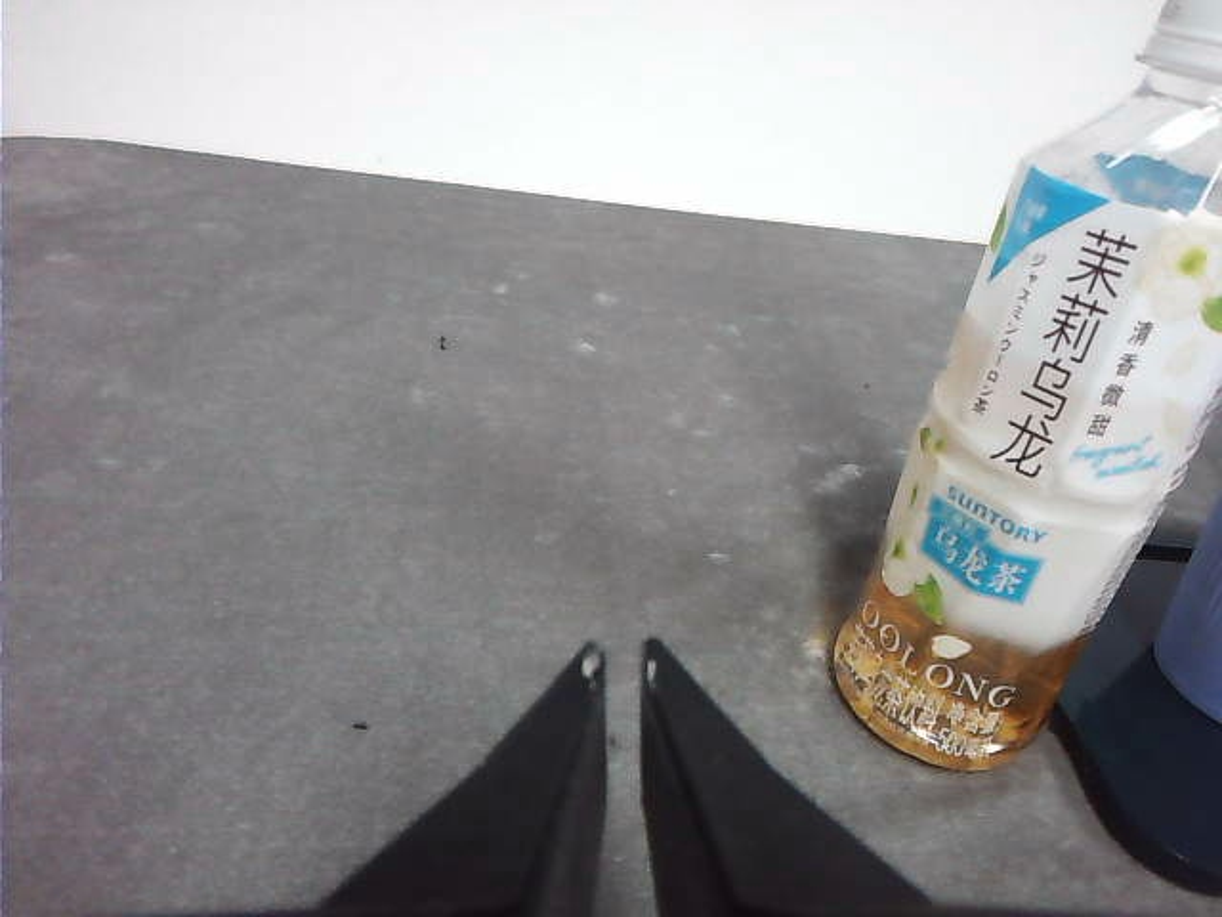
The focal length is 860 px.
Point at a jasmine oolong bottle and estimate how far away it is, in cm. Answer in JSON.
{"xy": [1041, 440], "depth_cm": 19.6}
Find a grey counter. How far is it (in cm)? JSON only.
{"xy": [384, 480], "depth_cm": 34.7}
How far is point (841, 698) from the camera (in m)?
0.286
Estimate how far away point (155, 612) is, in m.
0.273
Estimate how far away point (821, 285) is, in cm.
61.3
